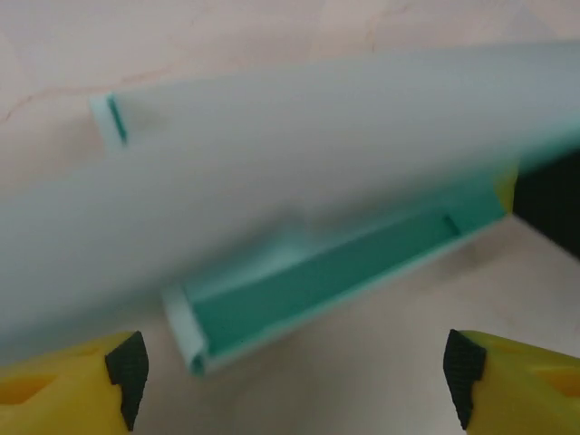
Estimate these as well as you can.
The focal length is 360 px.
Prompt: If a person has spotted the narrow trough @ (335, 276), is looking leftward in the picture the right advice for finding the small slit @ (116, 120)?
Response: yes

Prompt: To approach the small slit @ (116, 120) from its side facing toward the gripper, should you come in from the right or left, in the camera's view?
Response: right

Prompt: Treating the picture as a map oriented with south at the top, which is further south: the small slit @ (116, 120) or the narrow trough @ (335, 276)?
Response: the small slit

